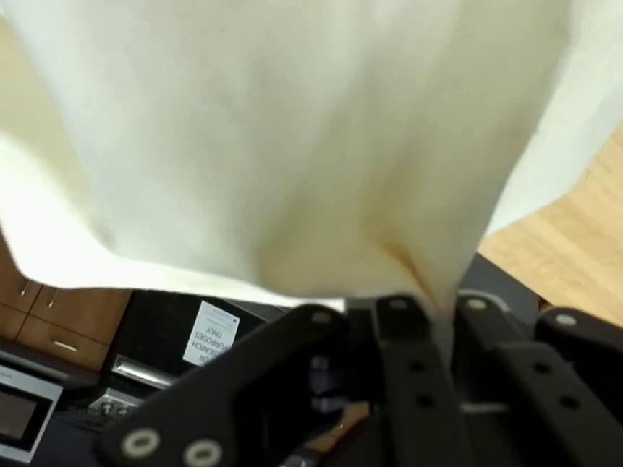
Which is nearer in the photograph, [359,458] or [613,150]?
[359,458]

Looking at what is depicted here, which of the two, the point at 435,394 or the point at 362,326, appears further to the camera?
the point at 362,326

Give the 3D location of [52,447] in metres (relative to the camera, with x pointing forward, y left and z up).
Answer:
(2.369, 1.147, -0.947)

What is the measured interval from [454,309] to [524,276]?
1.285 ft

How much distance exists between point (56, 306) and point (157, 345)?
1.429ft

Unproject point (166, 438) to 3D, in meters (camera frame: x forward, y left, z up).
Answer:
(0.084, 0.023, -0.032)

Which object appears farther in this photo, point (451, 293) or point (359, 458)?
point (451, 293)

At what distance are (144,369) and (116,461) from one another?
2.298 metres

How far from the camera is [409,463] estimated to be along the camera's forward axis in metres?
0.072

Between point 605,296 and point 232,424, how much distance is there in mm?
488

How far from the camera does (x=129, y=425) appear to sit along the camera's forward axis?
87 mm

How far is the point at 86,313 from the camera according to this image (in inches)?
88.15

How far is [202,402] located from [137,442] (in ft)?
0.042

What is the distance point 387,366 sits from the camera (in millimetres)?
96

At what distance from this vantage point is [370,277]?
136mm

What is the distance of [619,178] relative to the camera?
1.154ft

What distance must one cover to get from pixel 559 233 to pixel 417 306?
1.109 feet

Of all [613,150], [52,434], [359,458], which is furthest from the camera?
[52,434]

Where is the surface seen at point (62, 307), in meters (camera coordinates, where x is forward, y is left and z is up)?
(2.185, 1.021, -0.304)

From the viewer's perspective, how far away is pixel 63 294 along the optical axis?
2203 millimetres

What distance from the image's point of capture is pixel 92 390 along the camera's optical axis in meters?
2.201

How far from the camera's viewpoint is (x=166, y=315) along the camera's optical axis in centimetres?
233.6

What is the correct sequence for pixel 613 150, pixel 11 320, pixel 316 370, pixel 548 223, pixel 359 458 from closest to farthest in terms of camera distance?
pixel 359 458, pixel 316 370, pixel 613 150, pixel 548 223, pixel 11 320
